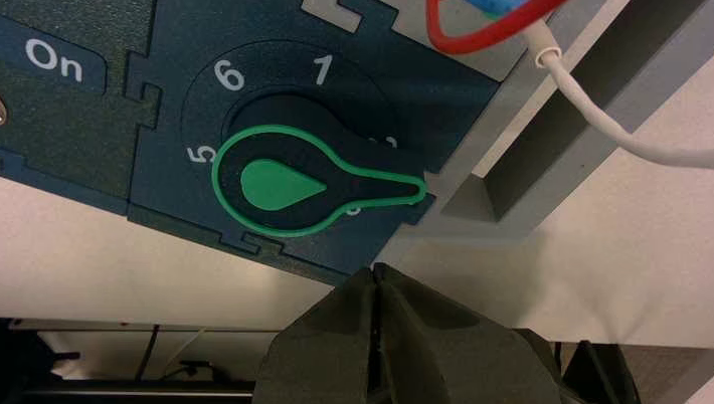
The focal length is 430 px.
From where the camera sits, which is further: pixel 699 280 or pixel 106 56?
pixel 699 280

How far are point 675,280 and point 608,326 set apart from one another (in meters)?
0.06

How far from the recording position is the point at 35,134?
5.64 inches

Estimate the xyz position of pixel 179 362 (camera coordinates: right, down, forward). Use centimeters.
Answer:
(-21.8, 19.7, 51.8)

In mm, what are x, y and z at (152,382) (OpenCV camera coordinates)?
(-211, 186, 433)

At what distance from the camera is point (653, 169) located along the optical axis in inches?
9.72

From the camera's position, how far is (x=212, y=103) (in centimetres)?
13.3

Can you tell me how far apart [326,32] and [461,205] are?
8.3cm

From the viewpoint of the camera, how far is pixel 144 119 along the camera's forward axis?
0.14m

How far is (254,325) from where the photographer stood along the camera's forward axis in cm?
36.6

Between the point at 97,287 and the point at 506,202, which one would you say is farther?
the point at 97,287

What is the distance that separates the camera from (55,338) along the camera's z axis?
0.46 meters

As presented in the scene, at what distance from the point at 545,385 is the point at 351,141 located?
0.08 metres

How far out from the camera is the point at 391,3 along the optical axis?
0.11m

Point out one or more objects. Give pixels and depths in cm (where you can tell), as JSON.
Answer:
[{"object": "white cable", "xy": [645, 149]}, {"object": "knob", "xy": [282, 182], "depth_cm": 12.6}]

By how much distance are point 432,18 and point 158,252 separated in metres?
0.27

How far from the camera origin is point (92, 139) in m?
0.14

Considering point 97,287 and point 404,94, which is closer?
point 404,94
